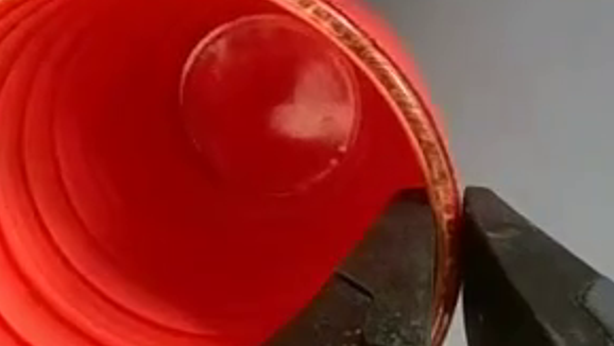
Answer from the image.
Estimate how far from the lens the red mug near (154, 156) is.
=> Roughly 15.5 cm.
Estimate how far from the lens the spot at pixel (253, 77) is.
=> Roughly 15.8 cm.
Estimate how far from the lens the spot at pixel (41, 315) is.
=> Roughly 12.9 cm.
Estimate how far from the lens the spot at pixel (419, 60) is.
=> Roughly 19.2 cm.
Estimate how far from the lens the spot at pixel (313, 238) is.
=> Roughly 15.2 cm.
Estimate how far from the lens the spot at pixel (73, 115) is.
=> Roughly 13.8 cm.
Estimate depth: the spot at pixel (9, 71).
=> It's roughly 12.1 cm from the lens.
